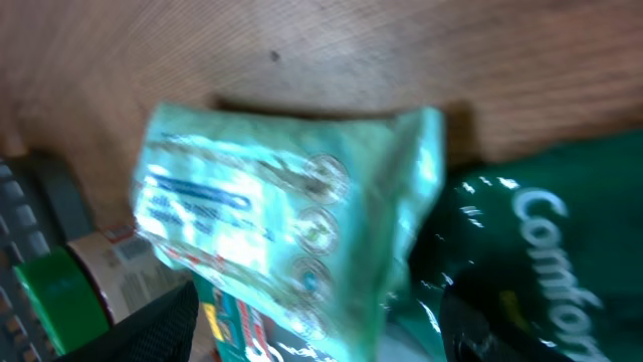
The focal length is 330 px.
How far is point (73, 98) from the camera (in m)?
0.275
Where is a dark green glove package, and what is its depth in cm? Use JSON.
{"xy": [543, 242], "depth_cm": 8.1}
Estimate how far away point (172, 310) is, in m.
0.078
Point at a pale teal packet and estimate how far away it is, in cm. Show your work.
Pixel: (271, 211)
Endpoints: (287, 330), (290, 119)
Size in the image = sqrt((290 - 287)^2 + (330 - 119)^2) = 211 px
Real size: about 6.9 cm
Depth = focal length * real size / size in the image = 330 * 6.9 / 211 = 10.8 cm
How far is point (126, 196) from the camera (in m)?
0.276
